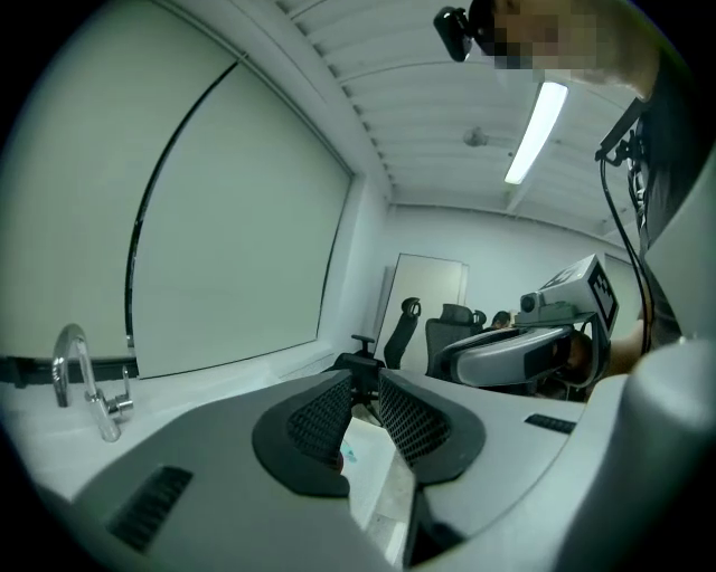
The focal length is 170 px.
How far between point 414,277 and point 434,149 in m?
1.703

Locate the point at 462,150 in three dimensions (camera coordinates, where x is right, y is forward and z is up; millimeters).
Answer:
(1144, 1486, 1595)

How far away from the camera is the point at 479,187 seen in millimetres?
2002

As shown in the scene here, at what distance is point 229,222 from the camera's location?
2.967 ft

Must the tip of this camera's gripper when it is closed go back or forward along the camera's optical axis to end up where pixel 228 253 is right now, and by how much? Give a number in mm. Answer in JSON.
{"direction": "forward", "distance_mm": 834}

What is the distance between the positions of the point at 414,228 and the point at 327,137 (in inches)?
74.40

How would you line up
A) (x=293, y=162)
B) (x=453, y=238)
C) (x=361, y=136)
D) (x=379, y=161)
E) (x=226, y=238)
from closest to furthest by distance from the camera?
1. (x=226, y=238)
2. (x=293, y=162)
3. (x=361, y=136)
4. (x=379, y=161)
5. (x=453, y=238)

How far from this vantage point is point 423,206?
2706mm

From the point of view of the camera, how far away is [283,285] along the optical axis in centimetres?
144.1

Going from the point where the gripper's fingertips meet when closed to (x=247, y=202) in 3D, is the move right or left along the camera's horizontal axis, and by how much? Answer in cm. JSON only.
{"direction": "left", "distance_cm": 82.5}

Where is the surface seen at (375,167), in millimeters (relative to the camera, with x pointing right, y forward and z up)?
(153, 2040, 1650)

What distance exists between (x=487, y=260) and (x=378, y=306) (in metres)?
1.863

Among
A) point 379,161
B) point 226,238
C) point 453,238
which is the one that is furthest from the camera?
point 453,238

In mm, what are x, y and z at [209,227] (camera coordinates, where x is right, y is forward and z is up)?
(-945, 794, 365)

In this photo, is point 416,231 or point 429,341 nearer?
point 429,341

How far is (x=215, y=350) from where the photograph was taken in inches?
36.27

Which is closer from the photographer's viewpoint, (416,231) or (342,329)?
(342,329)

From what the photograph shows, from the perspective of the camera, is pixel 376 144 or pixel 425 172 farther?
pixel 425 172

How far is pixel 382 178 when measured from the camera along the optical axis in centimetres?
229.7

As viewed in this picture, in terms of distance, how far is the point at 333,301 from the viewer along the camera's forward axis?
202.3cm

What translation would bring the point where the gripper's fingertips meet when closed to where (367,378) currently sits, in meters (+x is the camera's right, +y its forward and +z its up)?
(0.018, 1.110, -0.658)

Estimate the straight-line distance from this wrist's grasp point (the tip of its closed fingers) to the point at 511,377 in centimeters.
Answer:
9.1

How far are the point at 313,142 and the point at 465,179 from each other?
80.28 inches

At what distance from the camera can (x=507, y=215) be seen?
2133 mm

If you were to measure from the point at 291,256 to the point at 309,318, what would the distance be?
754 millimetres

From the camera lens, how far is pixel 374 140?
170.0 cm

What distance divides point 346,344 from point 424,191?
2776 millimetres
